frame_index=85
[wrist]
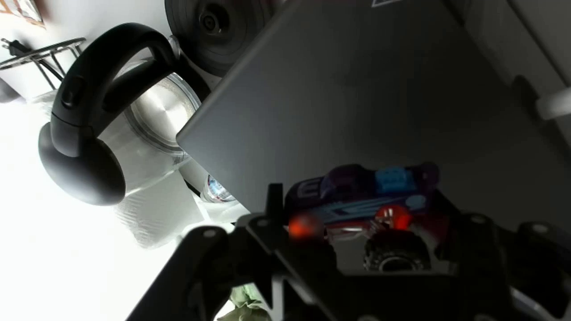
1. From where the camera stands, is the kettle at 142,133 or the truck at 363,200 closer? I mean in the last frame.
The truck.
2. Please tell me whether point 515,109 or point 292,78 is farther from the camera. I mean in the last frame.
Point 292,78.
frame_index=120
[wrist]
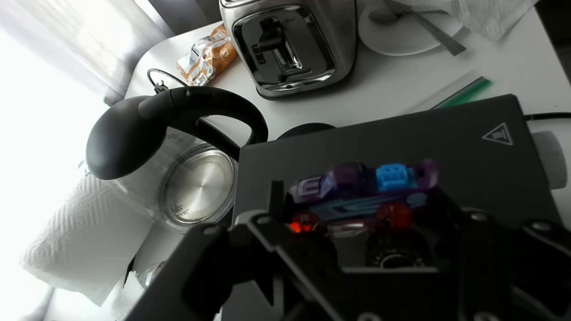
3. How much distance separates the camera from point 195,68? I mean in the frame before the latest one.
44.1 cm.
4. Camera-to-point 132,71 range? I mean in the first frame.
39.2 cm.
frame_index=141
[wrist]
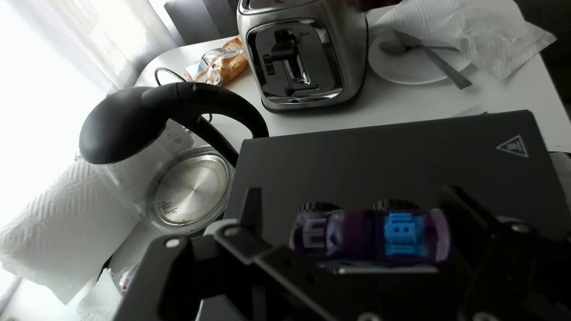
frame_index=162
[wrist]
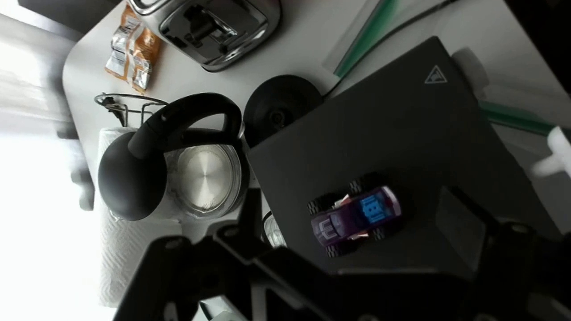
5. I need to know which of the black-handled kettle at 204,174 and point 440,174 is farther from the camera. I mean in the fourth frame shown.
The black-handled kettle at 204,174.
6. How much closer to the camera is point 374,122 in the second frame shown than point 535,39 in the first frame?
7.0 cm.
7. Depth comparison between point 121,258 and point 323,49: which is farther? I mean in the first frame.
Point 121,258.
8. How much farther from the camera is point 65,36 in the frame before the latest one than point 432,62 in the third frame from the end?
16.5 cm.
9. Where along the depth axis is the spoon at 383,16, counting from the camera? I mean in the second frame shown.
54.7 cm.
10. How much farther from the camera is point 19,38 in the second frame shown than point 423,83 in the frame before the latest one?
9.2 cm.
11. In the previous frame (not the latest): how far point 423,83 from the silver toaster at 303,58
18.9 cm.
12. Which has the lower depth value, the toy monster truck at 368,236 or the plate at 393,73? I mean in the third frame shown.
The toy monster truck.
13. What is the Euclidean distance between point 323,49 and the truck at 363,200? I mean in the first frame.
9.1 cm.
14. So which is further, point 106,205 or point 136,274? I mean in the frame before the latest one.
Point 106,205.
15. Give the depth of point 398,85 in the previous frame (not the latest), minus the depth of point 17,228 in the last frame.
-8.1 cm.
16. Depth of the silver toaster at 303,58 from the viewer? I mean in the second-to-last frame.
46.2 cm.
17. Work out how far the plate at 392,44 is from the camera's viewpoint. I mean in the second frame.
51.5 cm.
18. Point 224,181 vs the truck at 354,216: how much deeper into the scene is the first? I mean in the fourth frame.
29.8 cm.
